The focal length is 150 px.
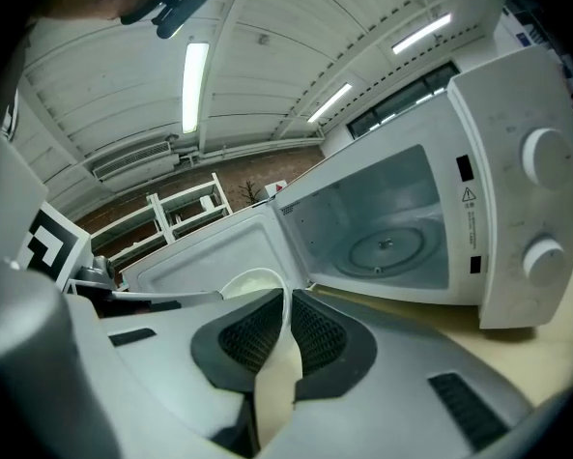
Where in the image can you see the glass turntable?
(385,243)

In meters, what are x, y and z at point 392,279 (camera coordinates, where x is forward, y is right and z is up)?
(0.195, 0.167, -0.082)

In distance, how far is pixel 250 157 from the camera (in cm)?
322.3

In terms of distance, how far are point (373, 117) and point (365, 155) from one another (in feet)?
16.00

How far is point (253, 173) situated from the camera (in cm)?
322.3

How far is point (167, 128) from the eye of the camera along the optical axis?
155.8 centimetres

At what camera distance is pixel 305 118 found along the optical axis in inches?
122.79

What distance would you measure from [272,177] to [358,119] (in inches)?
125.30

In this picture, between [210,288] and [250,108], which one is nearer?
[210,288]

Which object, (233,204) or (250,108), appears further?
(233,204)

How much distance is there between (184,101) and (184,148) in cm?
127.4

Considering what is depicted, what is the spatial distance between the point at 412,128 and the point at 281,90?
295.7 centimetres

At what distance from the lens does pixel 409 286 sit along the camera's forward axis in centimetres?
16.5

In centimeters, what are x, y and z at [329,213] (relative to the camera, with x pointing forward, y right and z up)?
(43.6, 13.4, 5.0)

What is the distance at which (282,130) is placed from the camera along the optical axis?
3.10 meters

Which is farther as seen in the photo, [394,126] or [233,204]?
[233,204]

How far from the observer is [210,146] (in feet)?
8.70

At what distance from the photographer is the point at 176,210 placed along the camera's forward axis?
227.3cm
